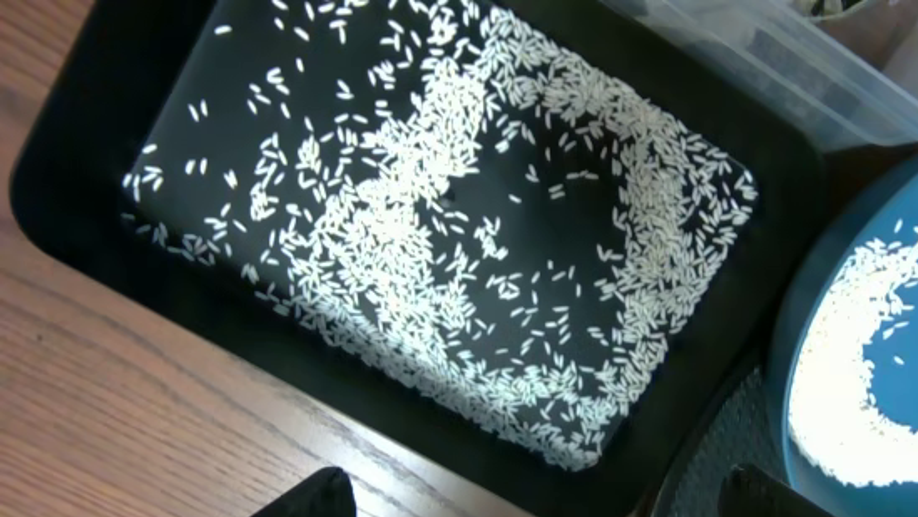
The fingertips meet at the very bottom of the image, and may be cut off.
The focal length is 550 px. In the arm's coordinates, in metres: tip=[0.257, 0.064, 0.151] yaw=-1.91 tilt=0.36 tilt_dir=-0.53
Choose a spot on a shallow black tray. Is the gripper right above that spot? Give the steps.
Shallow black tray: pixel (139, 34)
Spot straight below the gripper: (513, 337)
Gap right in the picture ~ -0.149 m
Gap up in the picture ~ 0.124 m
Picture right, in the arm's axes = (cos(yaw), sin(yaw)) = (cos(-1.91), sin(-1.91)) = (-0.333, -0.943)
Picture up, in the arm's axes = (-sin(yaw), cos(yaw)) = (0.943, -0.333)
Move = gap right * picture right + gap up * picture up = -0.149 * (-0.333, -0.943) + 0.124 * (0.943, -0.333) = (0.167, 0.099) m
New position = tip + move = (0.257, 0.064) + (0.167, 0.099) = (0.424, 0.163) m
Length of the move = sqrt(0.167**2 + 0.099**2) = 0.194 m
Lined up (within 0.02 m)? 0.194 >= 0.02, so no
